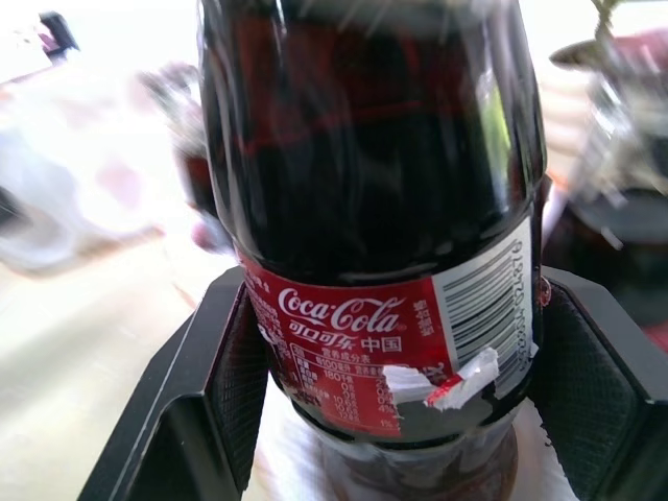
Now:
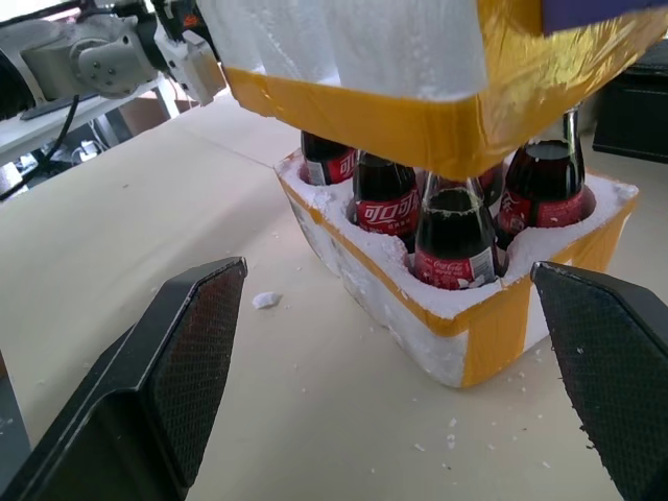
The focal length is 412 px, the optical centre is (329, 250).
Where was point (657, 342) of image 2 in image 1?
on the gripper
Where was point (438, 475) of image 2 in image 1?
out of view
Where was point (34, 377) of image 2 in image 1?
out of view
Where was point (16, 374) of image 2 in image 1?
out of view
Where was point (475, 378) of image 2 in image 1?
out of view
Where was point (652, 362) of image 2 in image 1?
on the gripper
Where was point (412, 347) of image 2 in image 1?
out of view
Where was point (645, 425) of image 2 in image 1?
on the gripper
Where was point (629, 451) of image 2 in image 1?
on the gripper
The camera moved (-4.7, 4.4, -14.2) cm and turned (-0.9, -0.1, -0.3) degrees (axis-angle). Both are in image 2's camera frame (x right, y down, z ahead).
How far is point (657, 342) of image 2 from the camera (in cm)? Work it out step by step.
In image 1: it moves with the camera, so can't triangulate
Estimated depth ≈ 6.3 cm
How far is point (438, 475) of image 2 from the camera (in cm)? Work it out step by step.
In image 1: out of view, so can't triangulate
Estimated depth ≈ 25.3 cm
